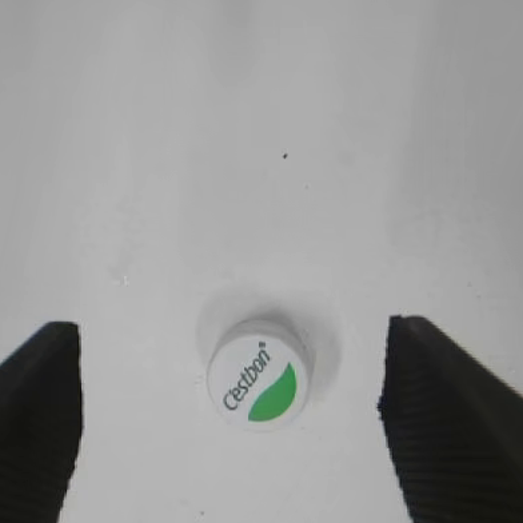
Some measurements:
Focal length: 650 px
Would the gripper still be short of the white cap seen at (259, 368) after advancing 100mm in the direction it points?
(A) No
(B) Yes
A
Is the white cap seen at (259, 368) left or right of the gripper, and by how much? A rough figure will do.
9mm right
Is it an upward or downward move in the gripper's image to point at the white cap seen at (259, 368)?
(A) up
(B) down
B
